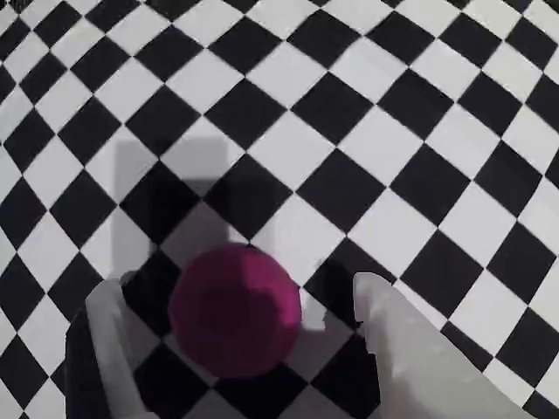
1. I'm trying to figure out if the surface at (x=512, y=114) or the pink ball located at (x=234, y=310) is closer to the camera. Which?
A. the pink ball located at (x=234, y=310)
B. the surface at (x=512, y=114)
A. the pink ball located at (x=234, y=310)
2. Length of the straight line joining the surface at (x=494, y=331) and the pink ball located at (x=234, y=310)?
A. 33.0cm
B. 16.3cm
C. 8.0cm
C. 8.0cm
3. How far off is the surface at (x=318, y=296) from whoever took this picture?
A. 37.8cm
B. 63.0cm
C. 13.7cm
D. 22.7cm
C. 13.7cm
4. What's the distance from my viewpoint to the surface at (x=203, y=50)?
A. 26.6cm
B. 16.1cm
B. 16.1cm
5. What depth would a depth sensor at the camera report for the surface at (x=458, y=304)?
A. 8.7cm
B. 3.5cm
C. 13.7cm
D. 5.5cm
C. 13.7cm
6. If I'm looking through this camera, how far away is the surface at (x=494, y=331)?
A. 28.3cm
B. 6.3cm
C. 13.4cm
C. 13.4cm
7. How far into the scene is the surface at (x=135, y=120), counting from the camera?
A. 93.3cm
B. 27.8cm
C. 15.2cm
D. 50.9cm
C. 15.2cm
